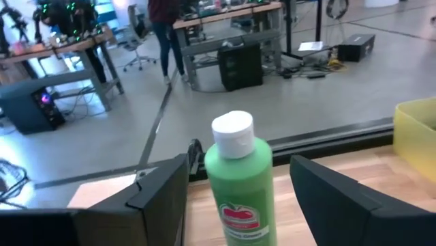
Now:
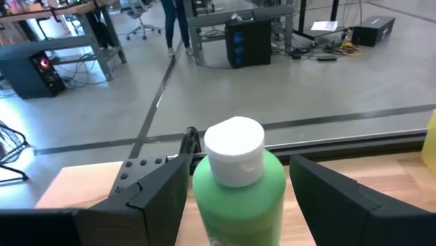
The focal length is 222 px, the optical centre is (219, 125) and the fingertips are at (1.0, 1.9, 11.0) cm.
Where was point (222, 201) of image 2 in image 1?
[226, 169]
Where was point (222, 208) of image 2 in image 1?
[226, 174]
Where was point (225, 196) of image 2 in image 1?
[227, 165]
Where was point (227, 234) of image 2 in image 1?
[231, 195]
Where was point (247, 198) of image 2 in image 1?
[243, 166]
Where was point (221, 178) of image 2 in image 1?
[224, 151]
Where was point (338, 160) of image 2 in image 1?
[326, 156]
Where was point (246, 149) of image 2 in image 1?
[240, 129]
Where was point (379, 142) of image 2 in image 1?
[357, 138]
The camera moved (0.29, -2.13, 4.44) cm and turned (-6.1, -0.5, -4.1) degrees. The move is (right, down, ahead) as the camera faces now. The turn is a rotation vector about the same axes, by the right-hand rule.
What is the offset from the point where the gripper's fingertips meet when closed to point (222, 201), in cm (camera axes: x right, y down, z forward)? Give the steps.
Same point in image 1: (226, 169)
Lens distortion: small
Corrected for the turn = (226, 169) rotated by (6.1, 0.5, 4.1) degrees = (226, 145)
Parallax in y = 145 - 201 = -56 px
Pixels from centre = 145 - 125 = 20 px
Depth = (focal length * move down - pixels from centre * move ahead) / parallax = (222 * (-2.13) - 20 * 4.44) / (-56) = (-472.86 - 88.8) / (-56) = -561.66 / (-56) = 10.0 cm
Right of the camera = (x - centre x) * depth / focal length = (222 - 219) * 10.0 / 222 = 0.1 cm
Down from the camera = (y - centre y) * depth / focal length = (201 - 125) * 10.0 / 222 = 3.4 cm
Offset = (right, down, depth) - fingertips = (0.1, 3.4, 10.0) - (1.0, 1.9, 11.0) = (-0.9, 1.5, -1.0) cm
Between the fingers? maybe
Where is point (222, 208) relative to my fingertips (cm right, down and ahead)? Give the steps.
Same point in image 1: (226, 174)
Lens distortion: small
Corrected for the turn = (226, 174) rotated by (6.1, 0.5, 4.1) degrees = (225, 150)
Parallax in y = 150 - 208 = -58 px
Pixels from centre = 150 - 125 = 25 px
Depth = (focal length * move down - pixels from centre * move ahead) / parallax = (222 * (-2.13) - 25 * 4.44) / (-58) = (-472.86 - 111) / (-58) = -583.86 / (-58) = 10.1 cm
Right of the camera = (x - centre x) * depth / focal length = (222 - 219) * 10.1 / 222 = 0.1 cm
Down from the camera = (y - centre y) * depth / focal length = (208 - 125) * 10.1 / 222 = 3.8 cm
Offset = (right, down, depth) - fingertips = (0.1, 3.8, 10.1) - (1.0, 1.9, 11.0) = (-0.9, 1.9, -0.9) cm
Between the fingers? maybe
